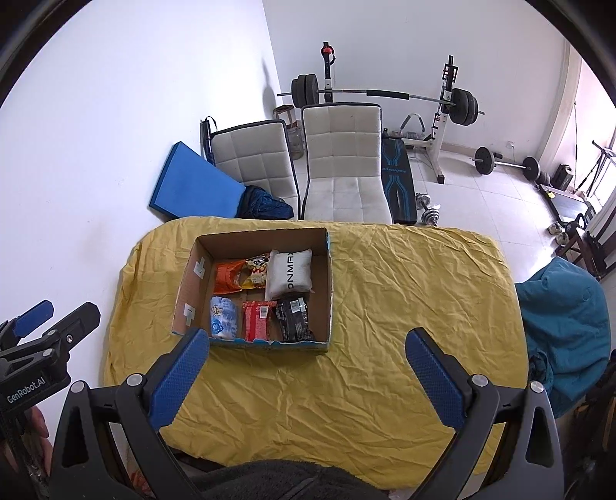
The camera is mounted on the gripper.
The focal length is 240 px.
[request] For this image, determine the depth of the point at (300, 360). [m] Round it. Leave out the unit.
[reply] 0.47
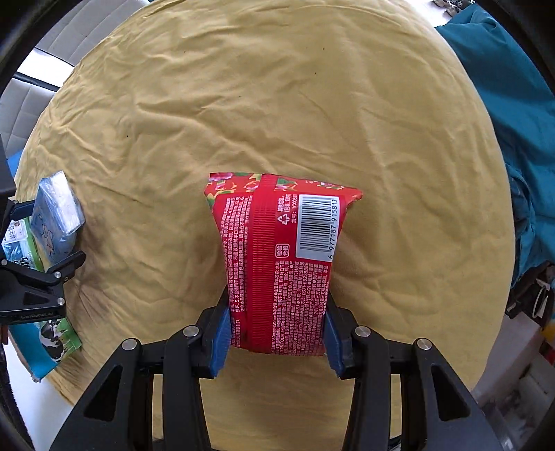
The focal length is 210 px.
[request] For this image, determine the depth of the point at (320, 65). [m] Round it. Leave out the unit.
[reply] 0.10
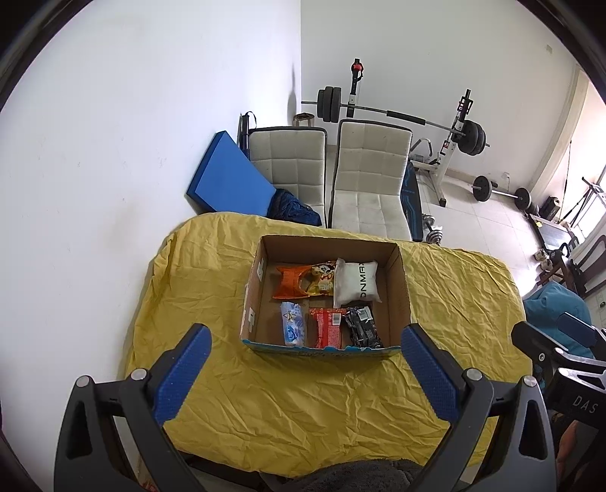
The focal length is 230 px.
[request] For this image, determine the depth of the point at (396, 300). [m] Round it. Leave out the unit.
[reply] 0.50
